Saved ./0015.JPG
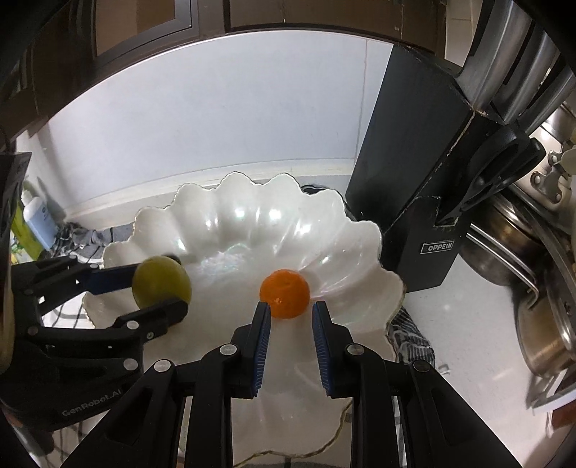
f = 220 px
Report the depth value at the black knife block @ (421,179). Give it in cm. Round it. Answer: 13 cm
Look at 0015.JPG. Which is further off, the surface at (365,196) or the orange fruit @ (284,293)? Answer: the surface at (365,196)
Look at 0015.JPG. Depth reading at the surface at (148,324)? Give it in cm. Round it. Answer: 10 cm
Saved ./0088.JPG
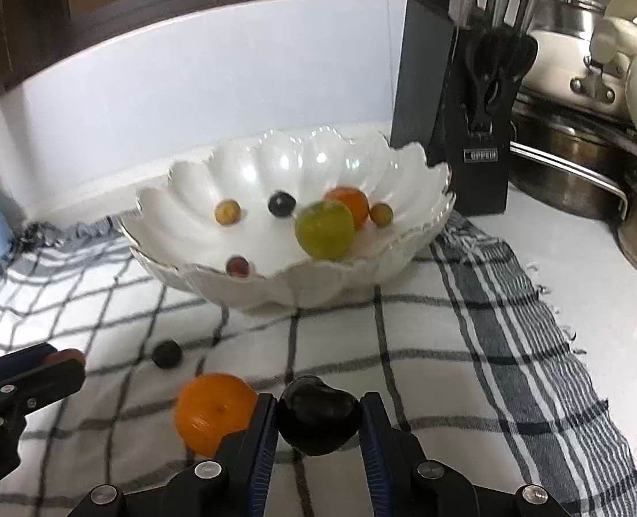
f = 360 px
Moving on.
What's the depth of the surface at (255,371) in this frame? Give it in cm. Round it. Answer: 22 cm
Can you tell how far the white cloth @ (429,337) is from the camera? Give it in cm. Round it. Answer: 23 cm
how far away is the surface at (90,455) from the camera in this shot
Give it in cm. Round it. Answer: 16 cm
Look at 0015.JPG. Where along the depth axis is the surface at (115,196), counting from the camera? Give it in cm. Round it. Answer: 29 cm
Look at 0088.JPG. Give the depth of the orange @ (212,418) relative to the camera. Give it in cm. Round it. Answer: 15 cm
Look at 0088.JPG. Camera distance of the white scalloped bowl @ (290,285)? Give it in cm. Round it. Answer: 20 cm
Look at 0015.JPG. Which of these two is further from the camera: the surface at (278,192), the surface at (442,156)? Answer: the surface at (278,192)
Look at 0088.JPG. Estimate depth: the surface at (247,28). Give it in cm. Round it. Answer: 37 cm
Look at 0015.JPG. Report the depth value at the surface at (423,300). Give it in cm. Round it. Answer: 21 cm
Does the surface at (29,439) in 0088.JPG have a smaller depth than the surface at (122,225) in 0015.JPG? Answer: yes
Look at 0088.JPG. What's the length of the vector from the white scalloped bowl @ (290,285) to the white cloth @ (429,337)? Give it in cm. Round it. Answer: 10 cm
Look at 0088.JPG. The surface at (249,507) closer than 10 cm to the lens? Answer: yes
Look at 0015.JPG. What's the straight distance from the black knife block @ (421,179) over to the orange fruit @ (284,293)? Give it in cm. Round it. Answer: 14 cm
